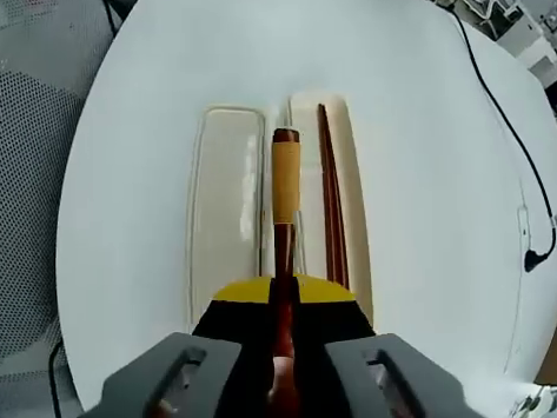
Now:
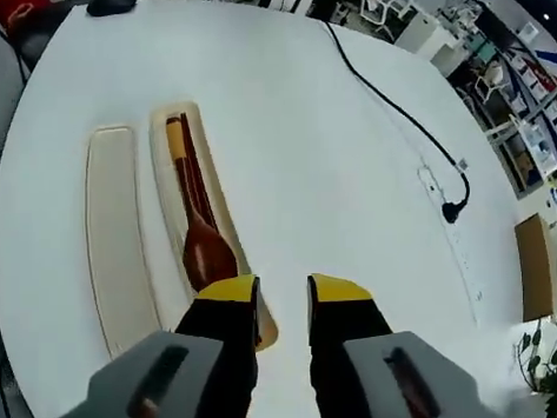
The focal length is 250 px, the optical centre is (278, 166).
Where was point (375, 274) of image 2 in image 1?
[457, 314]
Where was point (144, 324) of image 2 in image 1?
hidden
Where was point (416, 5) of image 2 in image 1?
[522, 6]
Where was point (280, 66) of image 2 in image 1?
[419, 62]
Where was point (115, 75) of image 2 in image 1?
[235, 39]
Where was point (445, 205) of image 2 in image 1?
[529, 252]
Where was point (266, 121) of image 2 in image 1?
[406, 130]
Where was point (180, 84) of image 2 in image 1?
[316, 64]
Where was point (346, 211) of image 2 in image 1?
[457, 247]
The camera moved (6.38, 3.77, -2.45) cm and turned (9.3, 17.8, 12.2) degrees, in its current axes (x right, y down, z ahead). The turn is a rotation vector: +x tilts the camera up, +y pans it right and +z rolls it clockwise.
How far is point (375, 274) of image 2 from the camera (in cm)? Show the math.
Same point in image 1: (457, 314)
Lens distortion: too large to triangulate
Estimated depth ≈ 23.9 cm
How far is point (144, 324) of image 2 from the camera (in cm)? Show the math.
Same point in image 1: hidden, so can't triangulate
Estimated depth ≈ 14.2 cm
